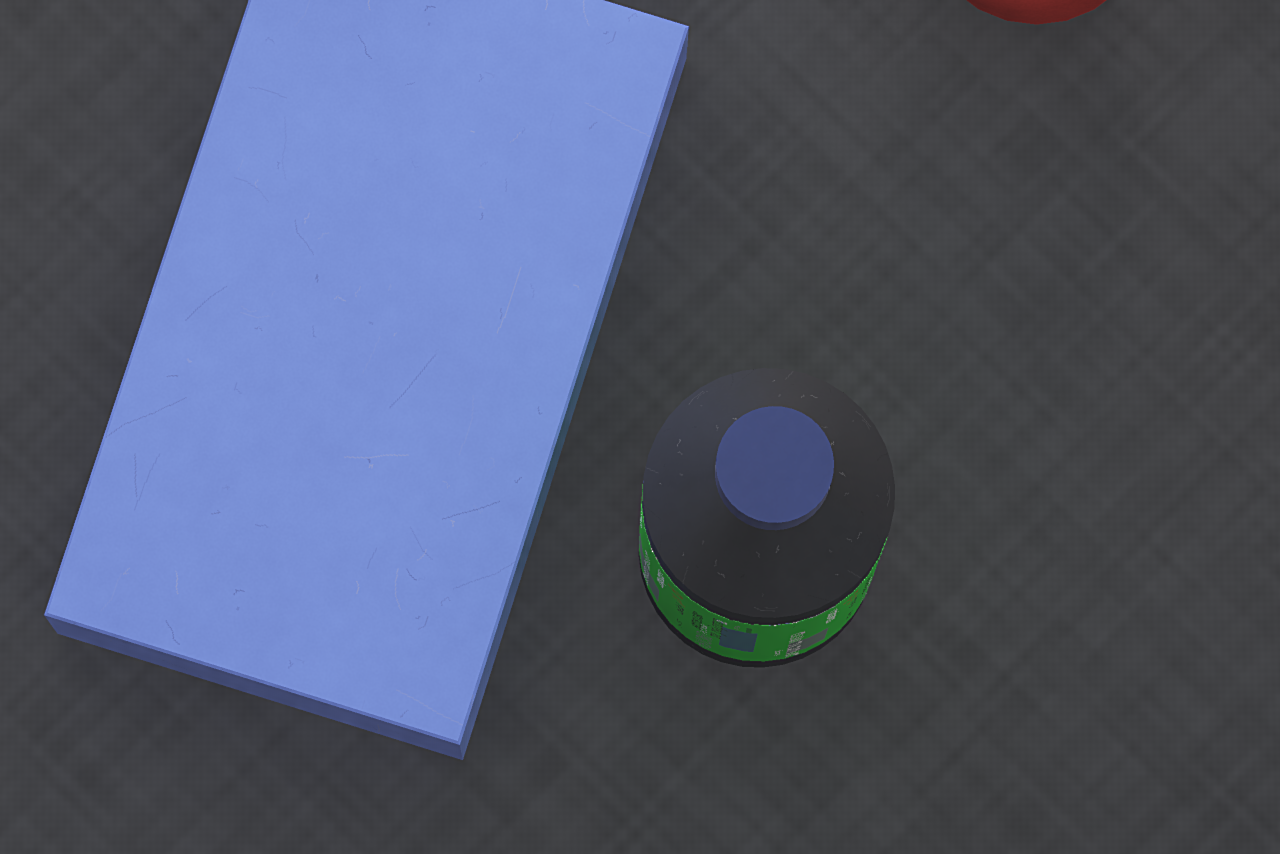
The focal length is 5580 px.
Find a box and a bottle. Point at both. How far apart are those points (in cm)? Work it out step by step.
Box: pixel (369, 350), depth ~ 153.6 cm
Bottle: pixel (763, 516), depth ~ 141.6 cm
Offset in the image plane ~ 11.4 cm
Depth offset = 153.6 - 141.6 = 12.0 cm
Straight-line distance = sqrt(offset in the image plane**2 + depth offset**2) = sqrt(11.4**2 + 12.0**2) = 16.6 cm
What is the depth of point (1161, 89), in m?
1.592
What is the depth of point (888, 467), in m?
1.464
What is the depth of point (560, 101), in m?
1.548
